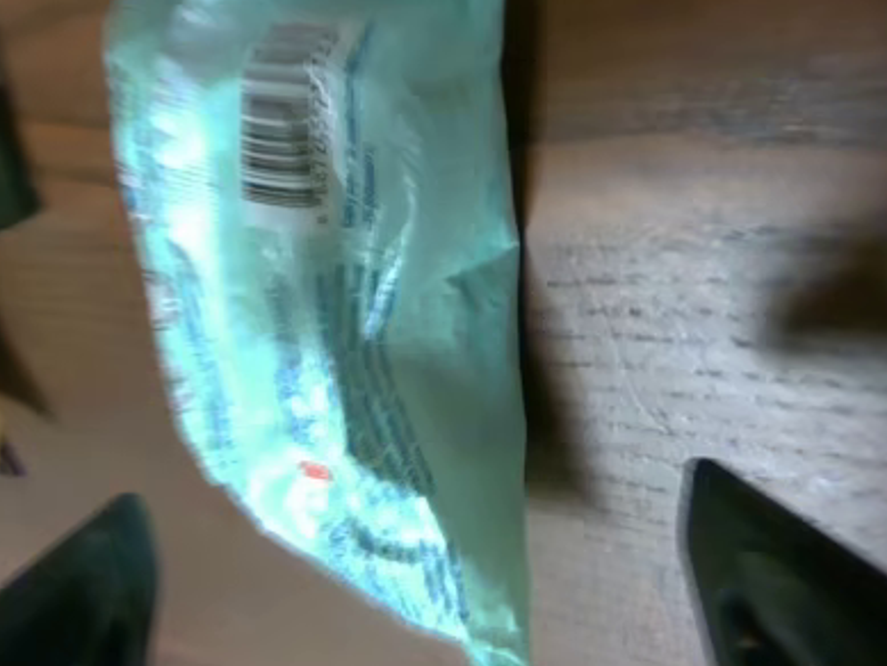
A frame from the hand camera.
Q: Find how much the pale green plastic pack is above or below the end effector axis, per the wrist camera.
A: up 0.047 m
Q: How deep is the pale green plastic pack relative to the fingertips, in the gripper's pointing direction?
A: 0.016 m
